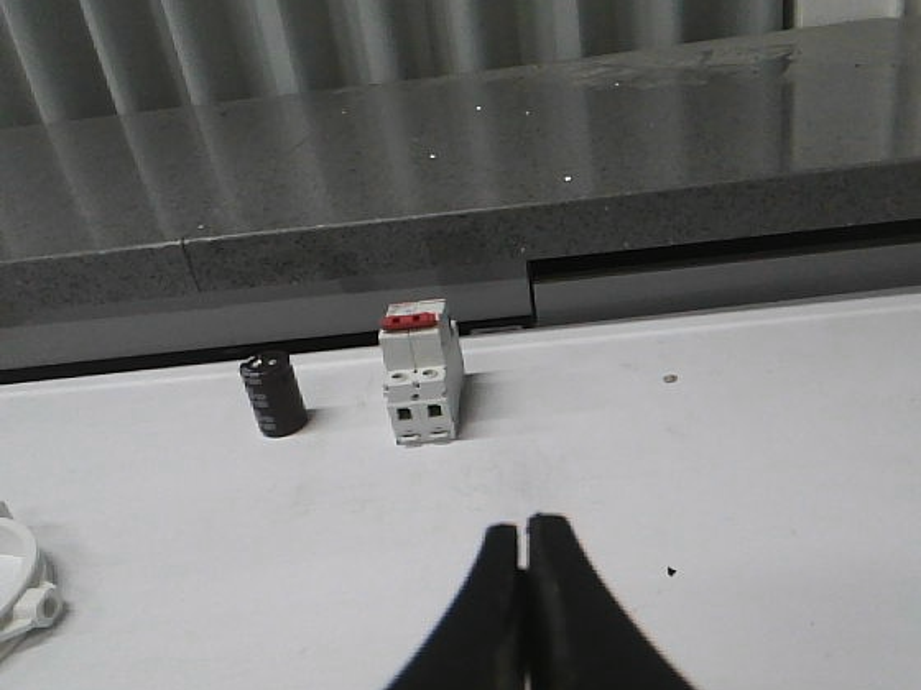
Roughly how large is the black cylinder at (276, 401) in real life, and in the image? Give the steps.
Physical span ~ 5.1 cm
Opposite edges: (261, 354), (287, 433)
Apparent span = sqrt((287 - 261)**2 + (433 - 354)**2) = 83 px
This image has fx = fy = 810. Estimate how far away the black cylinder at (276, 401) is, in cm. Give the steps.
Distance = focal length * physical span / apparent span = 810 * 5.1 / 83 = 49.8 cm
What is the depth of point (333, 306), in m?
0.580
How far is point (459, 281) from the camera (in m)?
0.565
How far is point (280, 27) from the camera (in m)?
1.069
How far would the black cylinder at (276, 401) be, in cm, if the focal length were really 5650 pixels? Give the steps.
Distance = focal length * physical span / apparent span = 5650 * 5.1 / 83 = 347.2 cm
